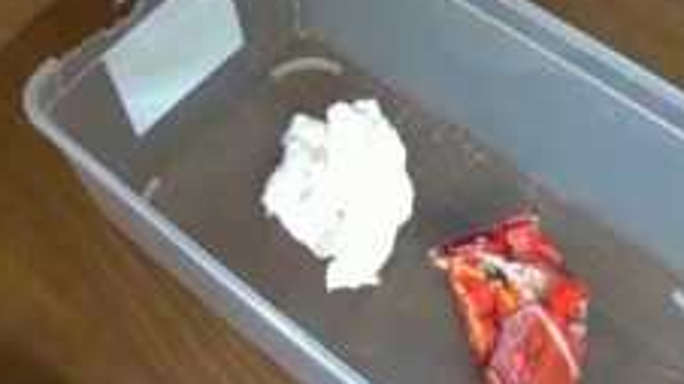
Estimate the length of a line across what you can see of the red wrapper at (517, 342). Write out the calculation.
Actual size ≈ 5.0 cm
Edge pixels: (473, 354), (582, 326)
Size in pixels = √((582 − 473)² + (354 − 326)²) = 113 px
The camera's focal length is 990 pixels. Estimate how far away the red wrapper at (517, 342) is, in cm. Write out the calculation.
Depth = focal length × actual size ÷ size in pixels = 990 × 5.0 ÷ 113 = 43.8 cm
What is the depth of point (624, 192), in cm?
46.2
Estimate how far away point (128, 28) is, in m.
0.47
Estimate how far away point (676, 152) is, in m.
0.42
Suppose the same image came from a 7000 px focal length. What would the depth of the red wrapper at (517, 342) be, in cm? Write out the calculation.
Depth = focal length × actual size ÷ size in pixels = 7000 × 5.0 ÷ 113 = 309.7 cm
